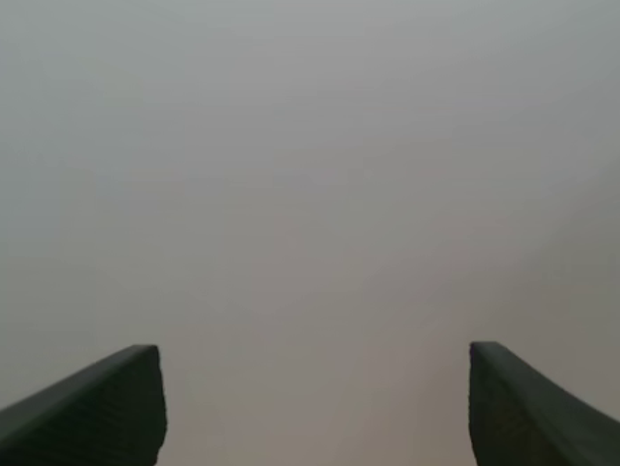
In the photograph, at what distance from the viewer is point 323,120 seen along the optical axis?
1.544ft

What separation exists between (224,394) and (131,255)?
15.9 cm

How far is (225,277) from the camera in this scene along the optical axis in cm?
51.0

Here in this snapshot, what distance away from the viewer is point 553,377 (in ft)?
1.675

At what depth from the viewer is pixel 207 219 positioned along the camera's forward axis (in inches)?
19.57

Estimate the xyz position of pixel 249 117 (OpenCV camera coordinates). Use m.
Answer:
(-0.051, -0.099, 0.473)

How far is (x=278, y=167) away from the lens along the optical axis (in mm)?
483

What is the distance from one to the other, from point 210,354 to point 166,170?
176 millimetres

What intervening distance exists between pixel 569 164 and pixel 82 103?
428 mm

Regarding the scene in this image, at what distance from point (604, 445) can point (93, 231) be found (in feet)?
1.634

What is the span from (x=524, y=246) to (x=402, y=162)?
0.141 metres

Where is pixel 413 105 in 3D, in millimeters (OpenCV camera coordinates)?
(90, -112, 464)

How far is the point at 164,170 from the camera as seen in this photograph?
0.488 meters

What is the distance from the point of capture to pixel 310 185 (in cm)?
48.5

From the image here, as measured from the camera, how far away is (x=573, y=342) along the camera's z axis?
1.650 ft

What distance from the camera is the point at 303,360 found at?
20.55 inches

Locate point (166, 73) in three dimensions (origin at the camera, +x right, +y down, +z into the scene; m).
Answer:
(-0.119, -0.133, 0.466)

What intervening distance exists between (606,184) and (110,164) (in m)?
0.446
